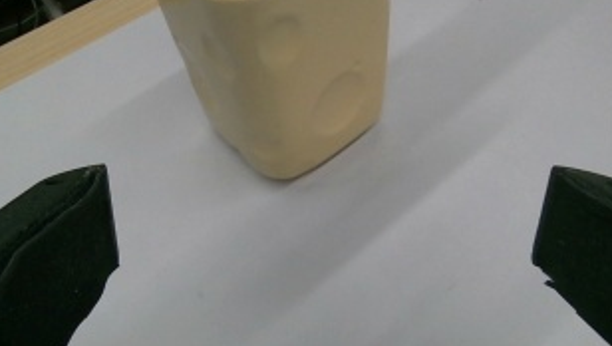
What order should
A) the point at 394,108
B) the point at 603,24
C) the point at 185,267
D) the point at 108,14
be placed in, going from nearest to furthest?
the point at 185,267, the point at 394,108, the point at 603,24, the point at 108,14

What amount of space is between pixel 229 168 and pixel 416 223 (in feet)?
0.34

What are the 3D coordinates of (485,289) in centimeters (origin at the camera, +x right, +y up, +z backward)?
(7.5, -4.9, -18.2)

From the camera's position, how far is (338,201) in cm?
21.5

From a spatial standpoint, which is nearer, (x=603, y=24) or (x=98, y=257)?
(x=98, y=257)

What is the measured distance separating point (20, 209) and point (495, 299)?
173 millimetres

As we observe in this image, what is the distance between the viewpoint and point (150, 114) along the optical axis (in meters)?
0.27

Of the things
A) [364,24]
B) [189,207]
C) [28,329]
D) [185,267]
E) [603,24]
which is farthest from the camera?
[603,24]

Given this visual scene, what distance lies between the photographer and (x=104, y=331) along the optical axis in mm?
186

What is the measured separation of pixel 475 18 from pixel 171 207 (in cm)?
22.8

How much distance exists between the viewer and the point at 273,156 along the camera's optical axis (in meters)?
0.20

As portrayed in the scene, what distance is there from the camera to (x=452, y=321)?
17.6 cm

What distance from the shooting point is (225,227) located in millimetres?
212

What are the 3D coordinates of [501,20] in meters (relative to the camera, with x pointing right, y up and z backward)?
(0.128, 0.099, -0.285)

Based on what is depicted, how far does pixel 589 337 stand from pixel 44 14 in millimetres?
1851

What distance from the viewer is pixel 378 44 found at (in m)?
0.19

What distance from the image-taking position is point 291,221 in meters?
0.21

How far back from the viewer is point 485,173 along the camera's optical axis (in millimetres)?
216

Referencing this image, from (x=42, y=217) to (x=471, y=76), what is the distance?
244 millimetres

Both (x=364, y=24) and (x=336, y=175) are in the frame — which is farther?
(x=336, y=175)

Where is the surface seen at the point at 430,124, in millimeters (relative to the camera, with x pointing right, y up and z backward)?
(68, 27, -239)

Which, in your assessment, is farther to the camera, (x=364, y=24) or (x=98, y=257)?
(x=364, y=24)

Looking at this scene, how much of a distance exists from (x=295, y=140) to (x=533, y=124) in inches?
5.17
